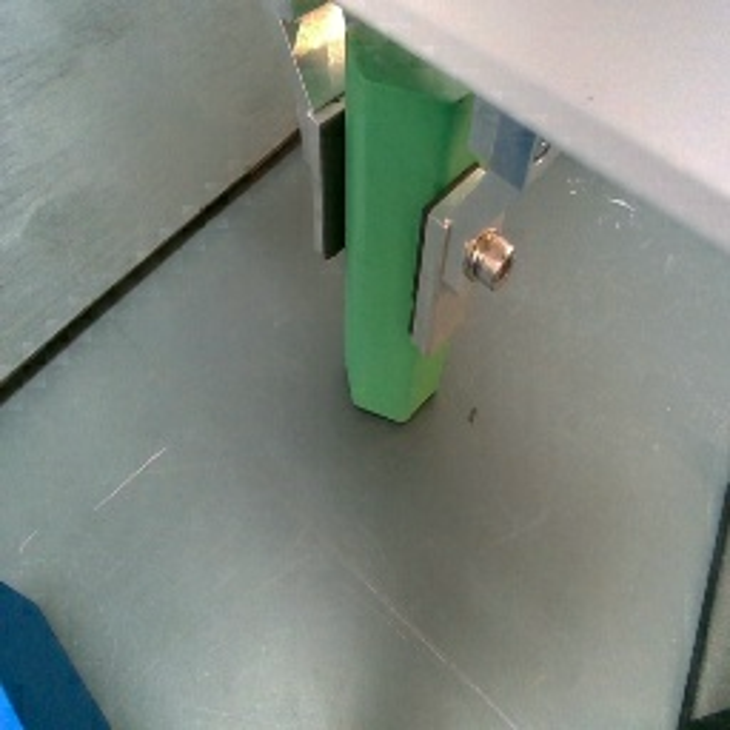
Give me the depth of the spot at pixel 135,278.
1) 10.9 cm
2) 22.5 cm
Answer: 2
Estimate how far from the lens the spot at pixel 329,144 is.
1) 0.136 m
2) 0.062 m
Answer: 1
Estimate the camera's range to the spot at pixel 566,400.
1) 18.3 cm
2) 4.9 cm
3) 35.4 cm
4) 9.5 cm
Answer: 1
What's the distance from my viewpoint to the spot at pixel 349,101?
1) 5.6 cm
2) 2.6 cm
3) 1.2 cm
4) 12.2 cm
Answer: 4
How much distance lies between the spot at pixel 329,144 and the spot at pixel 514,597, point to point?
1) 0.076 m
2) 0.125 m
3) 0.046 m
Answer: 2
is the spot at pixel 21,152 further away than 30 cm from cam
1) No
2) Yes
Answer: 1
